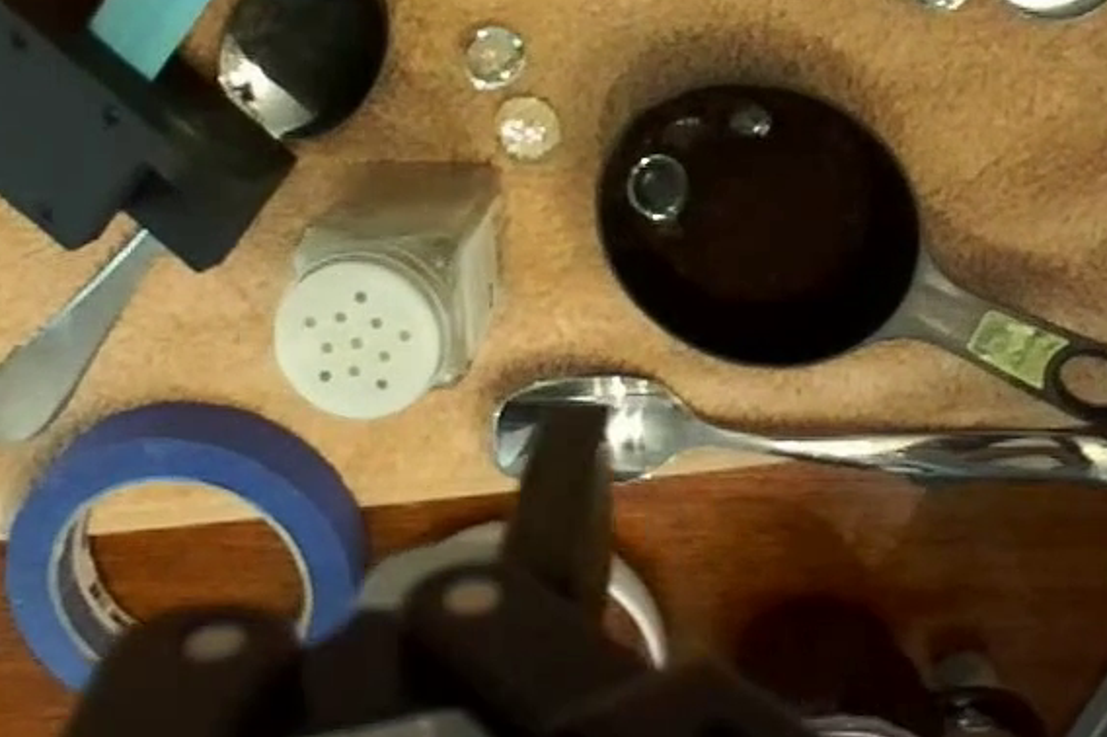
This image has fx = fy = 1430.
1. Compare the depth of the black block and the black measuring cup; which is closer to the camera? Use a full sentence.
Measured from the camera, the closer of the black block and the black measuring cup is the black block.
2. Compare the depth of the silver spoon and the white lid; which is closer to the camera? Use a full sentence.
Measured from the camera, the closer of the silver spoon and the white lid is the white lid.
3. Is the white lid's width bigger than 20 millimetres?
yes
